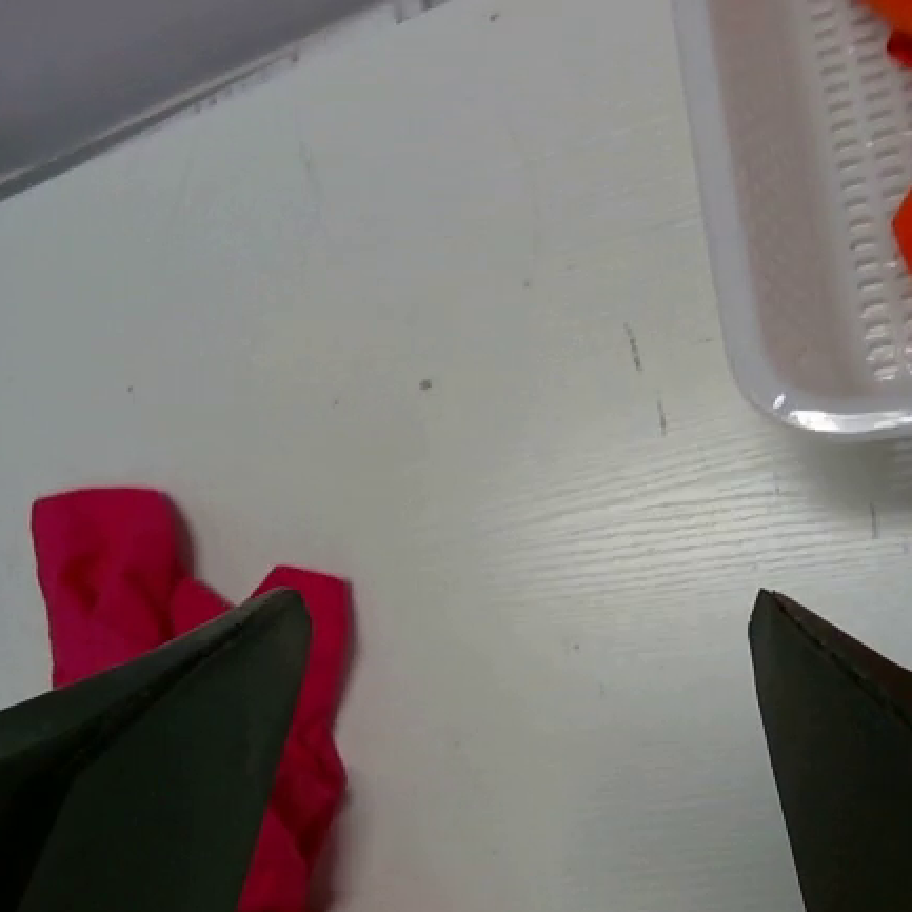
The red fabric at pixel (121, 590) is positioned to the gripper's left.
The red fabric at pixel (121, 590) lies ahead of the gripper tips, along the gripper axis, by 16 cm.
